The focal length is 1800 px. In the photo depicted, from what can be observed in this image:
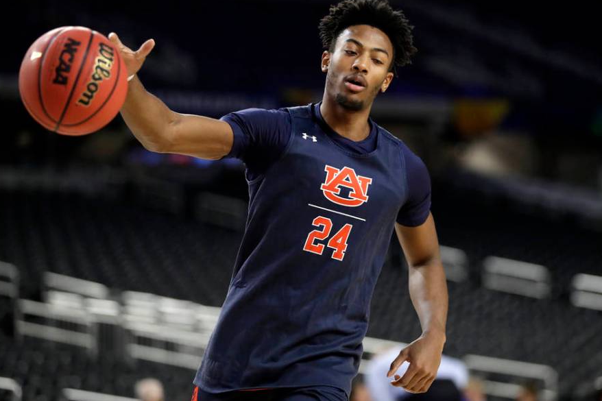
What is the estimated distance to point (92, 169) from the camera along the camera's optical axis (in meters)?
41.9

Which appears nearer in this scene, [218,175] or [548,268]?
[548,268]

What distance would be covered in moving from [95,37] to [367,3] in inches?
45.8

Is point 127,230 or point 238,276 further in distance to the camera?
point 127,230

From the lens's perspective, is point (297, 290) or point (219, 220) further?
point (219, 220)

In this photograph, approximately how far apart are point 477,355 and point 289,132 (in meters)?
16.8

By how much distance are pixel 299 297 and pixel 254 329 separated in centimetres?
16

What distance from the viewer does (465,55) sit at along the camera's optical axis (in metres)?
42.8

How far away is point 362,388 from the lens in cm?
1238

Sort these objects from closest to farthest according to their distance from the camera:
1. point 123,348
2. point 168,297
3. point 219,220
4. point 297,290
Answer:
point 297,290
point 123,348
point 168,297
point 219,220

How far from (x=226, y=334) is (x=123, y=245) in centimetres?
2496

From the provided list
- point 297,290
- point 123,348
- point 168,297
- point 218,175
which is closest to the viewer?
point 297,290

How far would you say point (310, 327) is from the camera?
17.0ft

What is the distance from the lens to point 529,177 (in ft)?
164

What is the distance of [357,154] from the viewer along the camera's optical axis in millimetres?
5425

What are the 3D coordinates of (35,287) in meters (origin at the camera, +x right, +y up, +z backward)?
(-3.09, -1.01, -20.94)

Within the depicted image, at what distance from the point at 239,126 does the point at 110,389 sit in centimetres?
1128

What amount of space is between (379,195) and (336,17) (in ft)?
2.19

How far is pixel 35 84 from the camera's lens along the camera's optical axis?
4650mm

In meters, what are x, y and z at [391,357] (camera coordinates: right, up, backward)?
(0.47, -0.82, -9.37)

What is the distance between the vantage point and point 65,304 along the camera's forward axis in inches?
787

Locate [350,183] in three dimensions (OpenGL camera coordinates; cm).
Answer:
(14, 5, -528)

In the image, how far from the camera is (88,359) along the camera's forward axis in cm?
1839
